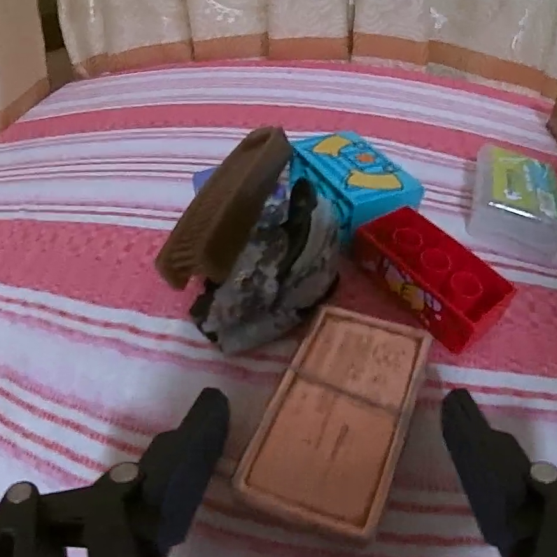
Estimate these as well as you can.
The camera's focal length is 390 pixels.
Input: Which is the closer of the two, the brown lid at (225, 205) or the pink flat tile at (339, 421)?
Output: the pink flat tile
Input: Could you tell me the width of the pink flat tile at (339, 421) in cm?
Output: 4.1 centimetres
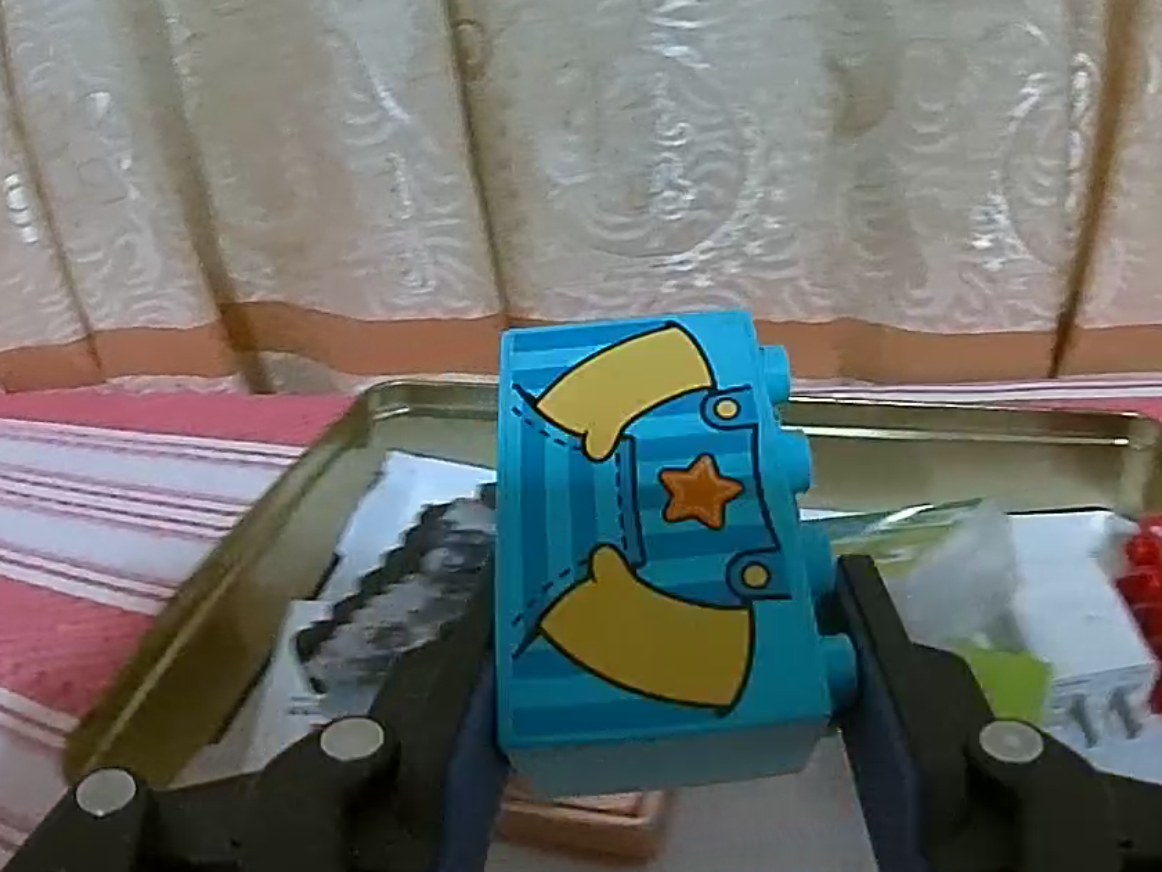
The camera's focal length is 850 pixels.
Input: Which is the closer of the two, the turquoise toy brick at (642, 552) or the tray at (956, 413)?
Output: the turquoise toy brick
Input: Could you tell me the width of the turquoise toy brick at (642, 552) in cm?
Output: 4.2 centimetres
